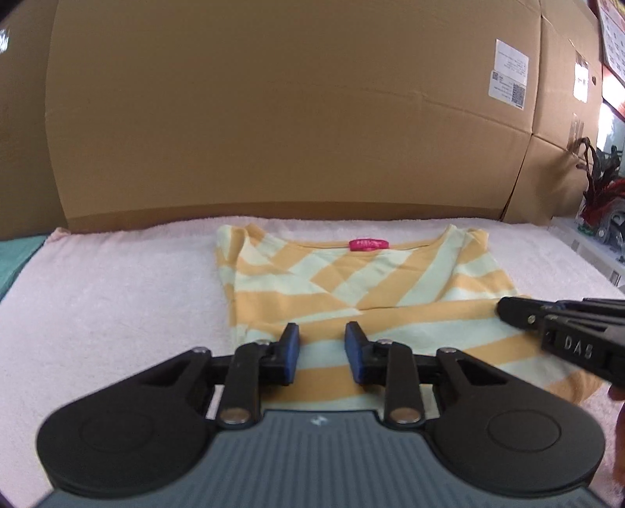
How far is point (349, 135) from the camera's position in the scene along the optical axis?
299mm

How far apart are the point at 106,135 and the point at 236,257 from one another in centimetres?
21.0

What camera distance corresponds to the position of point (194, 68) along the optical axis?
0.221 meters

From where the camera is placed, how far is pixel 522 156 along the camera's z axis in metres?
0.354

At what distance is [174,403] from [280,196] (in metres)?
0.294

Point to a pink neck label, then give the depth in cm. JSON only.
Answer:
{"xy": [369, 245], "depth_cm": 28.6}

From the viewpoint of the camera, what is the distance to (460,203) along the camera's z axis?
1.273 ft

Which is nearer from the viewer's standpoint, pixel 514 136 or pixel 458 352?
pixel 458 352

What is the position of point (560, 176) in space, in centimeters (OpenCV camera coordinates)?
(46.0, -16.2, 40.2)

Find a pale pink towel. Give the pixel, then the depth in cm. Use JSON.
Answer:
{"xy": [117, 305], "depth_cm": 19.7}

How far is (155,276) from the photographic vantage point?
235 millimetres

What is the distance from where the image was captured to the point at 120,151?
0.809ft

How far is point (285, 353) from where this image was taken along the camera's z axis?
0.098 m

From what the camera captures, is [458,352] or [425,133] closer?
[458,352]

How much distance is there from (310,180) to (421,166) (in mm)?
142

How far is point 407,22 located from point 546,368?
0.344m

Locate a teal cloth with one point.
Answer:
(16, 266)

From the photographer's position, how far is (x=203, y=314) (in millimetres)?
202

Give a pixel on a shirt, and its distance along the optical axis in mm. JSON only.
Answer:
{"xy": [352, 289], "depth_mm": 237}

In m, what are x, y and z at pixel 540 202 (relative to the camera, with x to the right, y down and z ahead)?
(0.408, -0.108, 0.423)

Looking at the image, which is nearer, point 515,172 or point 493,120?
point 493,120
